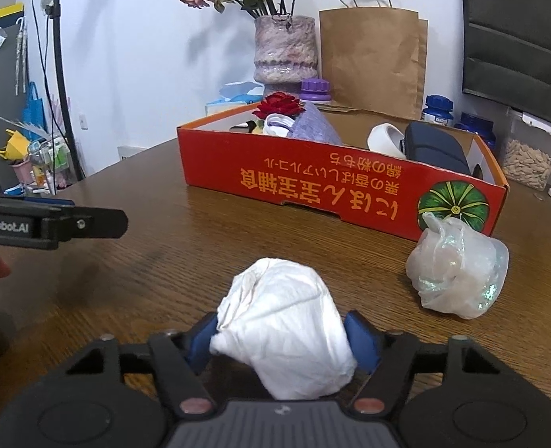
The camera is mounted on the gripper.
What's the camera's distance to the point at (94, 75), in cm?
105.0
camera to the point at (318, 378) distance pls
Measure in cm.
10.0
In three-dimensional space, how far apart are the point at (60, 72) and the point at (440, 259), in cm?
93.2
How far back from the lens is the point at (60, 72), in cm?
57.7
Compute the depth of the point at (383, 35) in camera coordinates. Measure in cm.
42.7
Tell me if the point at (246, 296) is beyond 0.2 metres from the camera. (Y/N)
N.
